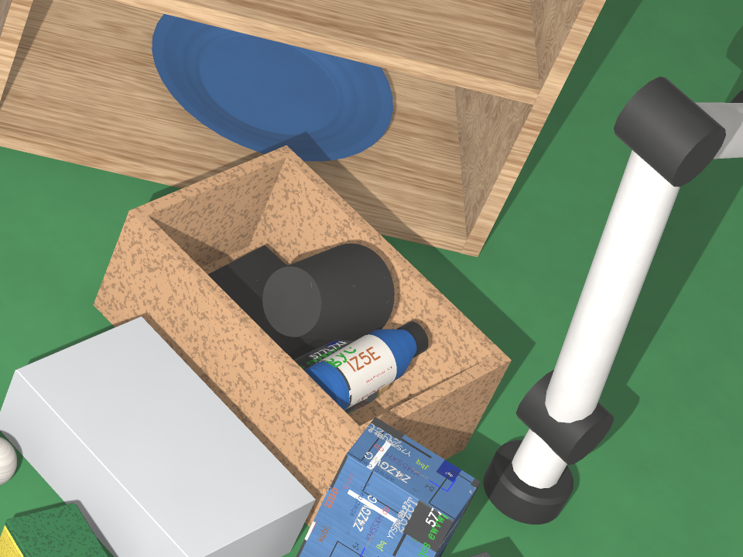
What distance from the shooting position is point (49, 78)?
8.934ft

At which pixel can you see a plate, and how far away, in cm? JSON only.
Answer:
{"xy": [272, 90], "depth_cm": 281.7}

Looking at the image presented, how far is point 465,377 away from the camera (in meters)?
2.462

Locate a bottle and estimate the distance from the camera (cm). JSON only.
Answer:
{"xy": [368, 363], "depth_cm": 244.9}

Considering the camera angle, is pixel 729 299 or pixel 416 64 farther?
pixel 729 299

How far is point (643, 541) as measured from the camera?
256.8 centimetres

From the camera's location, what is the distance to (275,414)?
7.959 ft

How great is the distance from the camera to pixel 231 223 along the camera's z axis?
102.72 inches

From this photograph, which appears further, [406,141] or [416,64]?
[406,141]

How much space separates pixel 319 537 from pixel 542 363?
434 millimetres

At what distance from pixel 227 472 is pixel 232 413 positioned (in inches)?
2.70

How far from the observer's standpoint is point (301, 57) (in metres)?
2.870

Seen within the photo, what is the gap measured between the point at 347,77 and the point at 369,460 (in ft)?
2.236

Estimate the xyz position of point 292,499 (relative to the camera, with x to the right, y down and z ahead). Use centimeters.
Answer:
(-6.6, 18.4, 235.9)

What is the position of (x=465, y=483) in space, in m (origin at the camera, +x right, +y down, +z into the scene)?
(0.076, 0.166, 2.297)

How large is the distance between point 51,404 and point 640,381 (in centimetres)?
64.6

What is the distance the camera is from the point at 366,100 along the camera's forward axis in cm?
284.2

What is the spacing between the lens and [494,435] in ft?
8.535

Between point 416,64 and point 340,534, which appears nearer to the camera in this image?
point 340,534
